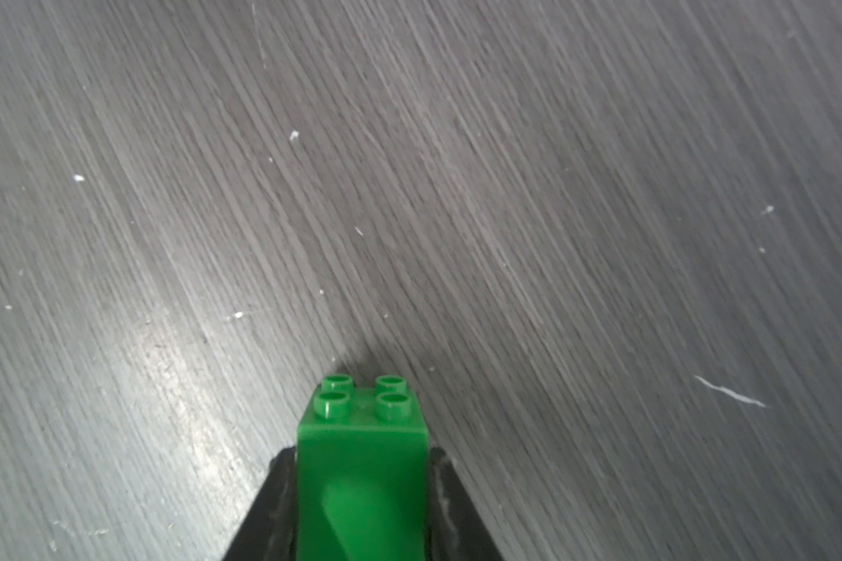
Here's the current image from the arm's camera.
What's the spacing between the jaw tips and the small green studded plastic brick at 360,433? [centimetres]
1.2 centimeters.

